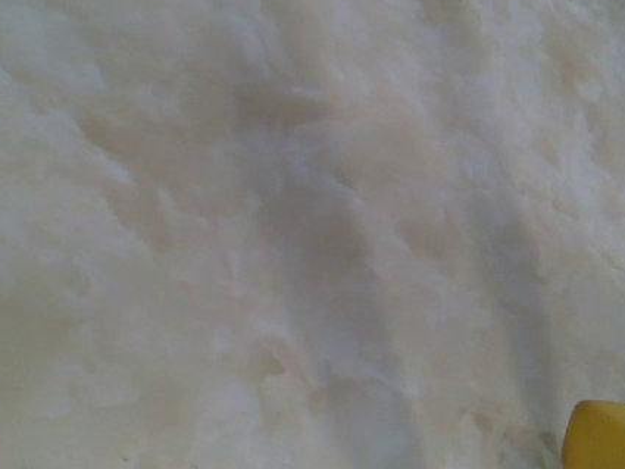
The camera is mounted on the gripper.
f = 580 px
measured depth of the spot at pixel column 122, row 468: 16.2 centimetres
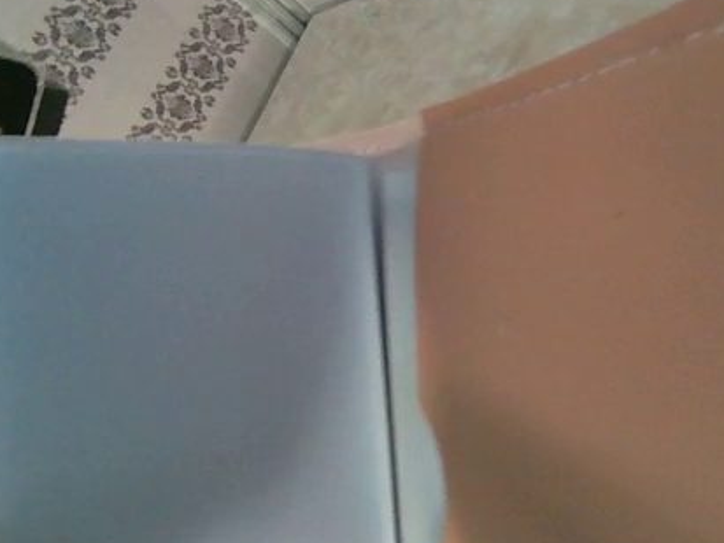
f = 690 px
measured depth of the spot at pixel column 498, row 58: 52.9 centimetres
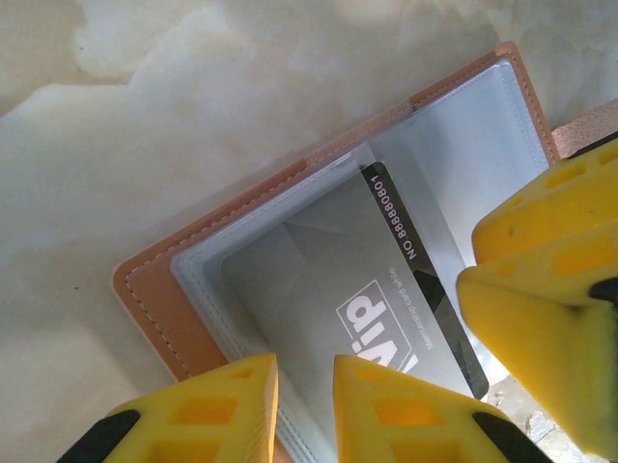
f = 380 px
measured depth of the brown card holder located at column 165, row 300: 9.2 centimetres
